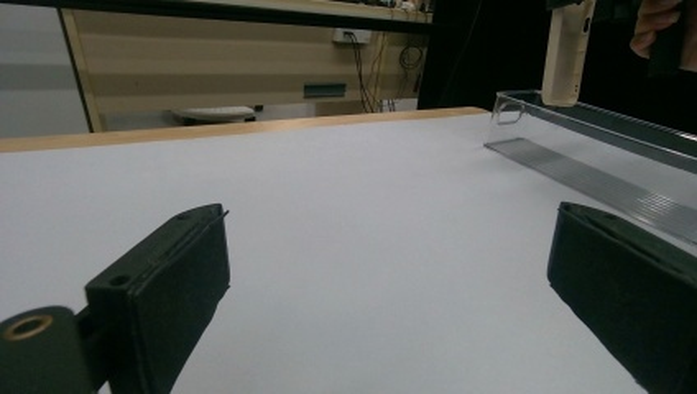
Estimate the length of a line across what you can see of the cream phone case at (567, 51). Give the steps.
Actual span ~ 4.2 cm
Endpoints: (548, 48), (583, 54)
Span in the image = sqrt((583 - 548)**2 + (54 - 48)**2) = 36 px
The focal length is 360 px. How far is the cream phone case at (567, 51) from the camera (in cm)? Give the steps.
Distance from the camera = focal length * actual span / span in the image = 360 * 4.2 / 36 = 42.0 cm
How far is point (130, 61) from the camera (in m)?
1.22
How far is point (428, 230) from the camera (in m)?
0.30
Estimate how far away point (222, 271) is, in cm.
8.9
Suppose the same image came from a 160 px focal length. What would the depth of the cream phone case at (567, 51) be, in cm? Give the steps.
Distance from the camera = focal length * actual span / span in the image = 160 * 4.2 / 36 = 18.7 cm
